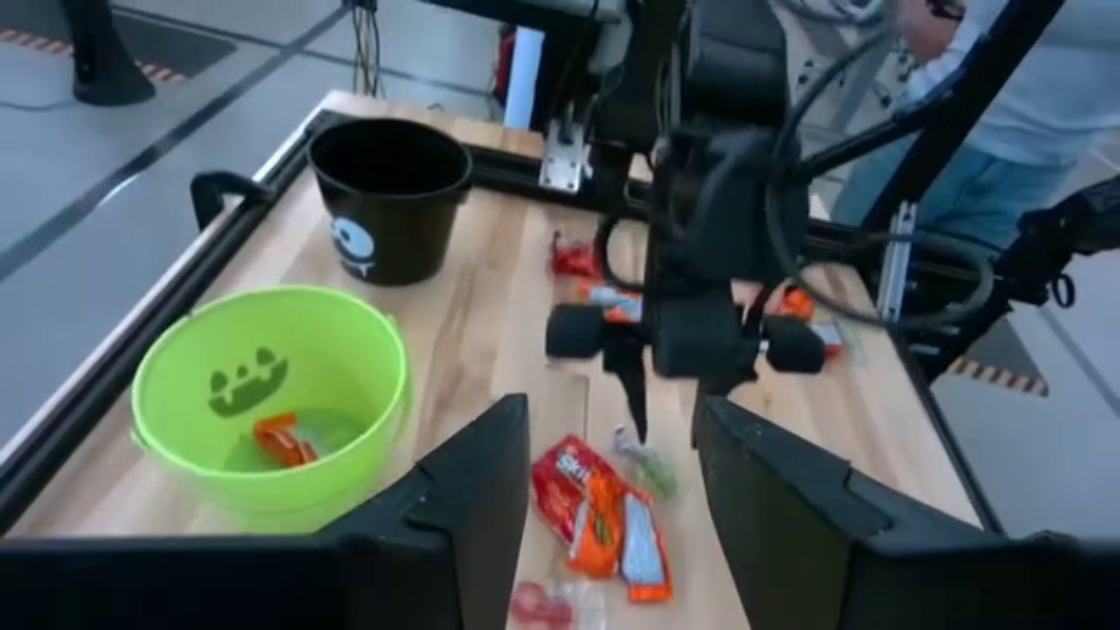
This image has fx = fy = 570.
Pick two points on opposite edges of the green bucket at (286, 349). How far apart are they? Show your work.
Real size ≈ 14.9 cm
Opposite edges: (203, 497), (351, 298)
Size in the image = sqrt((351 - 203)^2 + (497 - 298)^2) = 248 px
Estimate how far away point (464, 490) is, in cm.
6.8
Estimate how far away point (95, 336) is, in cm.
141.3
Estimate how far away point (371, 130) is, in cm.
57.0
